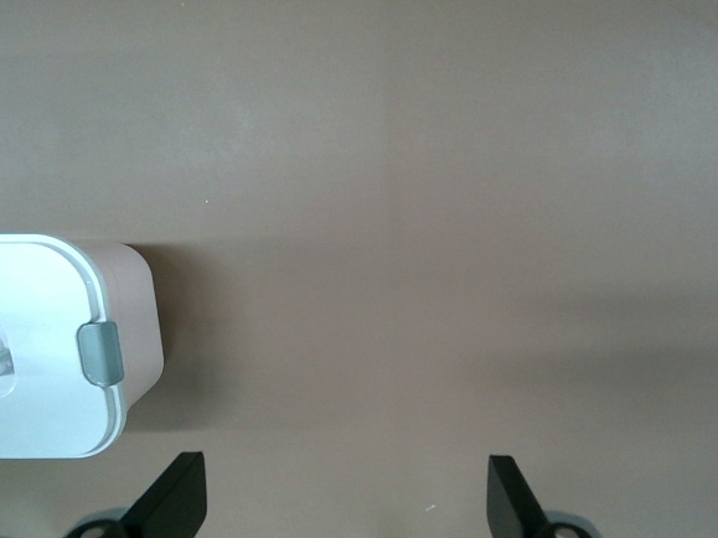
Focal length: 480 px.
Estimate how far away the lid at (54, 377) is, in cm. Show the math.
Physical size: about 22.5 cm
Opposite edges: (54, 238), (54, 456)
Size in pixels = 456 - 238 = 218 px
Distance = focal length * physical size / size in pixels = 480 * 22.5 / 218 = 49.5 cm
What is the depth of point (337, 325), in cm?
60.5
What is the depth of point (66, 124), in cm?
57.7
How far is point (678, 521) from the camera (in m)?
0.626
